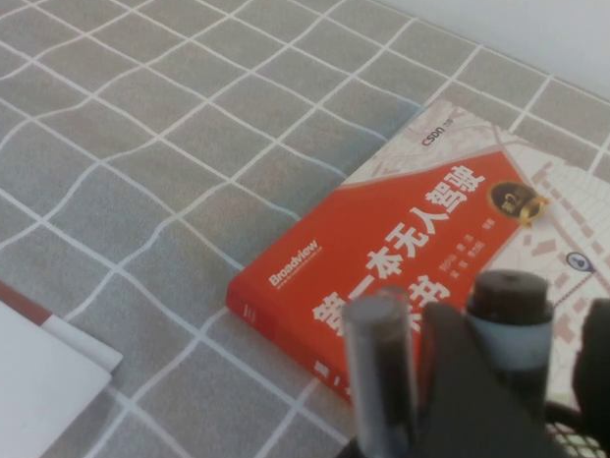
Give the depth of the point at 19,445 relative to the camera. Use centimeters. Tell me briefly. About 20.3 cm.
i need the depth for the point at 480,180
Use centimeters. Tell me briefly. 30.0 cm from the camera.
How far off is the point at 39,345 from whoever took this picture? Use centimeters. Tell me briefly. Somewhere near 22.9 cm.
Work out how far the point at 335,220 is from the camera's viewpoint. Use centimeters. Tell me briefly. Looks like 27.0 cm.
So how far away from us is the point at 480,246 in this picture? Use centimeters. Tell me briefly. It's 27.1 cm away.
how far away is the point at 480,180 from the point at 39,345
Use centimeters. Tell me briefly. About 21.5 cm, straight-line.
